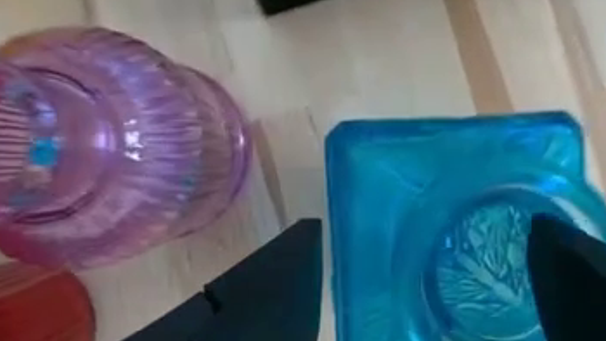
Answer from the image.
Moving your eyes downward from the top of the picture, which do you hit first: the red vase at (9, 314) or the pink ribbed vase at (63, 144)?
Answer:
the pink ribbed vase
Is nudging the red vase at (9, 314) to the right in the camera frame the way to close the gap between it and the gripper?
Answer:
yes
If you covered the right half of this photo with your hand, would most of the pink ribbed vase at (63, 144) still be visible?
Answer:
yes
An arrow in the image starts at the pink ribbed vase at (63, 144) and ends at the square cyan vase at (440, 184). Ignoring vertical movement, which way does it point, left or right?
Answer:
right
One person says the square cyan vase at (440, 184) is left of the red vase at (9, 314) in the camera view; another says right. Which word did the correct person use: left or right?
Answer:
right
